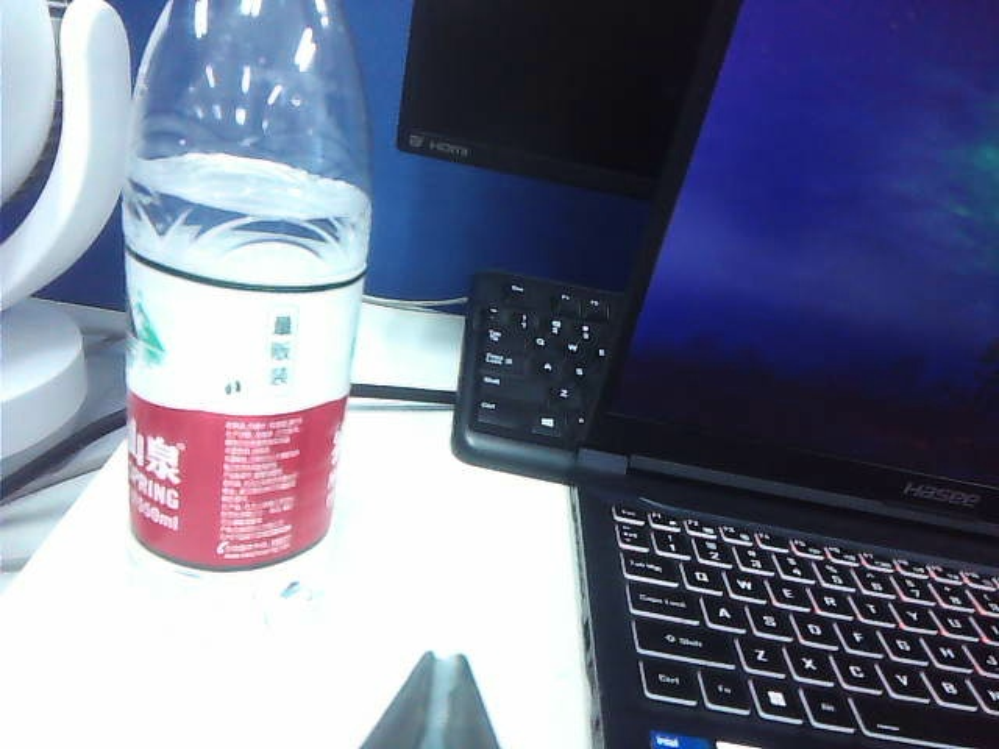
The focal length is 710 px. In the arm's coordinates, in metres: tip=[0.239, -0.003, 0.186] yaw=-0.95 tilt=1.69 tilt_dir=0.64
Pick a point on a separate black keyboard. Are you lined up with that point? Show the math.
Separate black keyboard: at (539, 383)
Spot straight below the gripper: below the image
Error right in the image ≈ 0.034 m
Error up in the image ≈ 0.289 m
Image right, in the arm's axes = (cos(yaw), sin(yaw)) = (cos(-0.95), sin(-0.95)) = (0.582, -0.813)
Image up, in the arm's axes = (-sin(yaw), cos(yaw)) = (0.813, 0.582)
Move = error right * image right + error up * image up = 0.034 * (0.582, -0.813) + 0.289 * (0.813, 0.582) = (0.255, 0.141) m
Goal = tip + move = (0.239, -0.003) + (0.255, 0.141) = (0.494, 0.138) m
Length of the move = sqrt(0.255^2 + 0.141^2) = 0.291 m
Lined up (within 0.02 m)? 0.291 >= 0.02, so no
